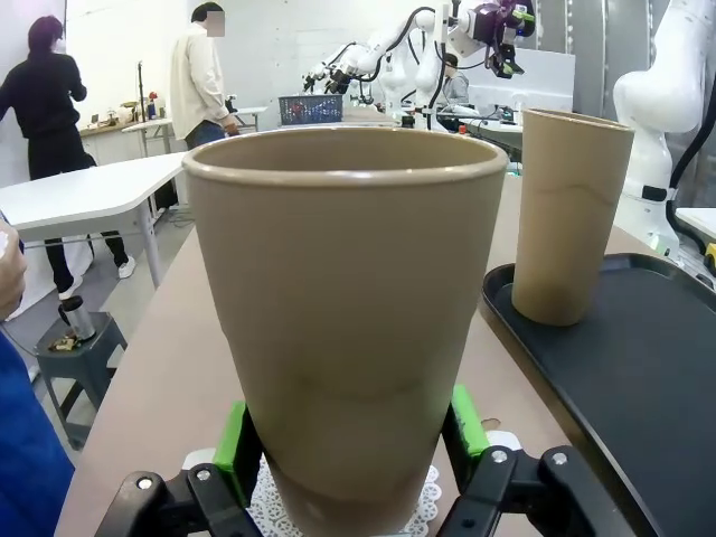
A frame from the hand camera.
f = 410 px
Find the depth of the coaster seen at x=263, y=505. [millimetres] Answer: about 171 millimetres
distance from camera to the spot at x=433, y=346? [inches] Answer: about 3 inches
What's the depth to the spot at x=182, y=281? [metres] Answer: about 0.38 metres
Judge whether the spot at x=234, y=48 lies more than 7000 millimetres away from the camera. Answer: no
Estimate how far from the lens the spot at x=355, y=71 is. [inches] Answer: about 72 inches
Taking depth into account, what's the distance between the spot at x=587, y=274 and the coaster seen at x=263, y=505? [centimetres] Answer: about 27 centimetres
